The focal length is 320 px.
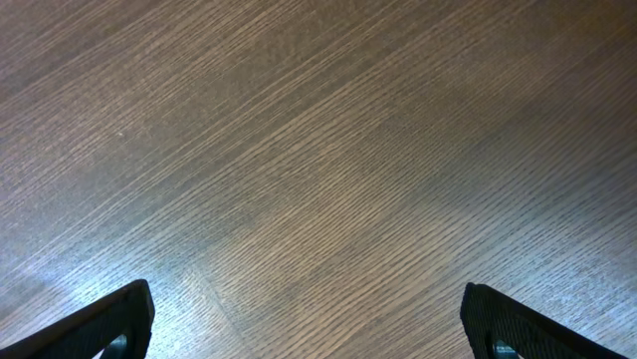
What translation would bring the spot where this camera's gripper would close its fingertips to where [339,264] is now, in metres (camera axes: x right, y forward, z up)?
(0.016, 0.121, -0.023)

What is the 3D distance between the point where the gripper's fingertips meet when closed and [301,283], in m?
0.126

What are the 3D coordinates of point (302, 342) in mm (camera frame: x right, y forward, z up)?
(-9, 214, -109)

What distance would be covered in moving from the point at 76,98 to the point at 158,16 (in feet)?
0.270

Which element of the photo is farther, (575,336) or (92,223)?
(92,223)

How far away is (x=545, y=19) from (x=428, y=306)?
211 mm

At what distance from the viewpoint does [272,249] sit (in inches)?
8.56

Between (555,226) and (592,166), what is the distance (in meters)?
0.048

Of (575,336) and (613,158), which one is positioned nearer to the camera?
(575,336)

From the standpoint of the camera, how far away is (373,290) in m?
0.214

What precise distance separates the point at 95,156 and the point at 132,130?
0.032 metres

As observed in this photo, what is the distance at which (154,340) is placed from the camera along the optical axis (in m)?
0.217

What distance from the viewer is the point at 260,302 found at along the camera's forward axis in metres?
0.216

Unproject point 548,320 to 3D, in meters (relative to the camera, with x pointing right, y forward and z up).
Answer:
(0.050, 0.069, -0.031)

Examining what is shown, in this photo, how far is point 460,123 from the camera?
217 mm

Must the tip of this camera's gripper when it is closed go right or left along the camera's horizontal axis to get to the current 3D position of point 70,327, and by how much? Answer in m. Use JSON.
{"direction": "left", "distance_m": 0.049}

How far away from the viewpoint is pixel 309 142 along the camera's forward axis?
22.0 cm

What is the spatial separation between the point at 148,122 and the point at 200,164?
4.8 cm

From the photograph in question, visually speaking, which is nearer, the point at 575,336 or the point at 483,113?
the point at 575,336

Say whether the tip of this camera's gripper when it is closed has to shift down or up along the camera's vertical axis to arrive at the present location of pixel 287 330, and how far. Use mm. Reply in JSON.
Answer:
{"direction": "down", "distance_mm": 66}

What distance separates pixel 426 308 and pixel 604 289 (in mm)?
116

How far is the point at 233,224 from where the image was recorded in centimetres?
21.9

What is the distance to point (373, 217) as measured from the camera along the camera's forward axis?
0.709 ft

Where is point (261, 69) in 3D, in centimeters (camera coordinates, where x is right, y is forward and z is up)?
(-3.8, 22.4, 7.6)

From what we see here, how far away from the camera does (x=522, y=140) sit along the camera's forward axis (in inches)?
8.48
